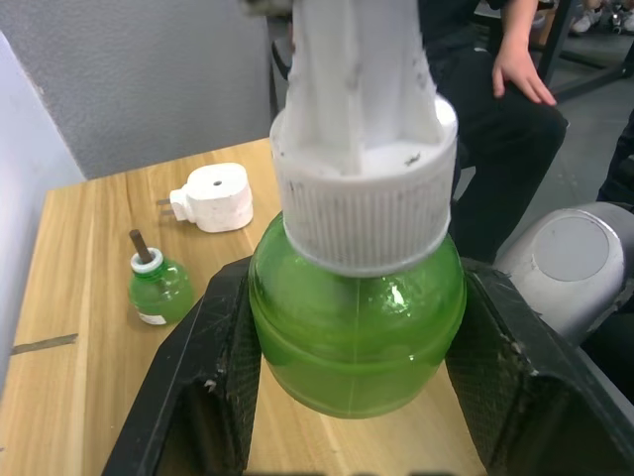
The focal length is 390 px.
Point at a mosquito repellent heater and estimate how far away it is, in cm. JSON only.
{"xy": [213, 196], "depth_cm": 35.0}
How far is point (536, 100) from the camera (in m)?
0.824
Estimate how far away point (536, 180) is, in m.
0.889
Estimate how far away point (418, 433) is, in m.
0.216
